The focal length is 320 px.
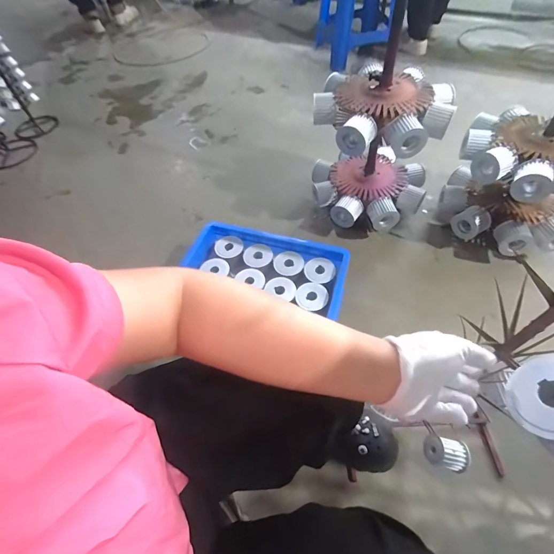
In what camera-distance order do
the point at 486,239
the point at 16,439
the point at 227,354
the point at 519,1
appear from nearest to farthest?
the point at 16,439, the point at 227,354, the point at 486,239, the point at 519,1

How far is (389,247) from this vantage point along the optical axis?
98.9 centimetres

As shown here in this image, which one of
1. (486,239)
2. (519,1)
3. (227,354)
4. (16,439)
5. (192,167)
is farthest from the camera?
(519,1)

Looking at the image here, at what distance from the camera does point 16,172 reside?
1.365m

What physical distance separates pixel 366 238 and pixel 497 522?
0.722 m

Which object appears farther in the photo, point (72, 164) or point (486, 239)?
point (72, 164)

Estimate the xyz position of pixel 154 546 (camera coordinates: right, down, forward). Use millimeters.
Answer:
(-88, 194, 231)

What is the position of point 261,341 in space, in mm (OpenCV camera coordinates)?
(-13, 56, 277)

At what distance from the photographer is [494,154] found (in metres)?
0.756

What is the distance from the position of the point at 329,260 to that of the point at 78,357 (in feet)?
2.216

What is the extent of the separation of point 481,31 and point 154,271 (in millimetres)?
2223

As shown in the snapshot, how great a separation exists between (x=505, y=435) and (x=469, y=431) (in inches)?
2.91

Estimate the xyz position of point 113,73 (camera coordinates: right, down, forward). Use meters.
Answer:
(-0.957, -1.187, 1.868)

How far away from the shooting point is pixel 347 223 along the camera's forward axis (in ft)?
3.100

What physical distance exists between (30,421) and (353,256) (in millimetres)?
907

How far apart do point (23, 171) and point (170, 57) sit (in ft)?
3.686

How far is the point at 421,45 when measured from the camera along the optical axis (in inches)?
65.11

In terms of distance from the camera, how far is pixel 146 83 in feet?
5.639

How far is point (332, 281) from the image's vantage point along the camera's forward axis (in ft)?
2.566

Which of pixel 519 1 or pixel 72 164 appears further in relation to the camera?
pixel 519 1

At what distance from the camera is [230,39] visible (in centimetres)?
205.3

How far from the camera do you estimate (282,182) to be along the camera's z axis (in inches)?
49.65

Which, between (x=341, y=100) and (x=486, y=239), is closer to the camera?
(x=341, y=100)
